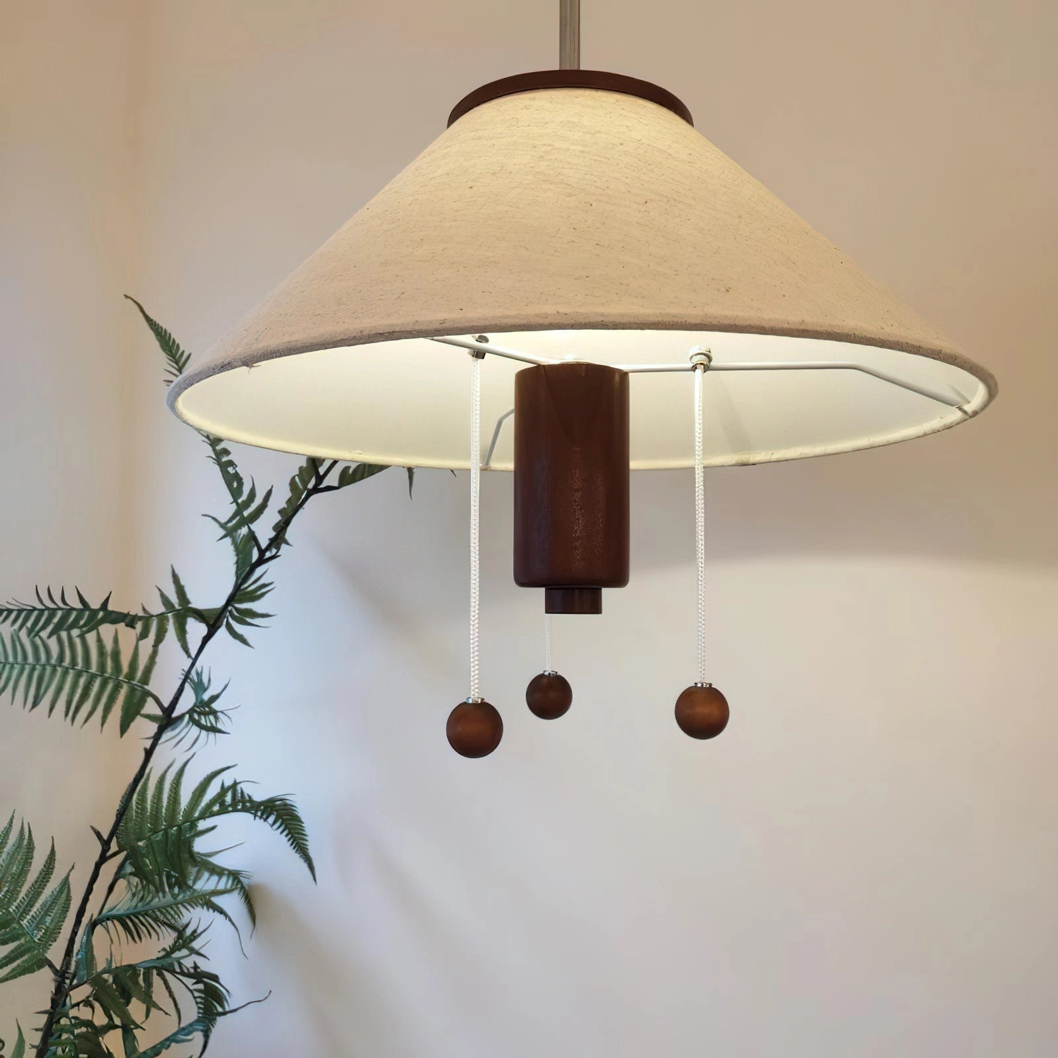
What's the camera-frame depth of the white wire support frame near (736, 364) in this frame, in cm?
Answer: It's 89 centimetres away.
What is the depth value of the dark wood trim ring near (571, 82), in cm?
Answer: Roughly 78 centimetres from the viewpoint.
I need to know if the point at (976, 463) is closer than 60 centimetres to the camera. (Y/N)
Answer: N.
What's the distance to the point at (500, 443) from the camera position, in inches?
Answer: Its depth is about 42 inches.
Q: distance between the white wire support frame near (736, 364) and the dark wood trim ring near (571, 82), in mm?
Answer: 214 millimetres
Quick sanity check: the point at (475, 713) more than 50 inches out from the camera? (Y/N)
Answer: N.
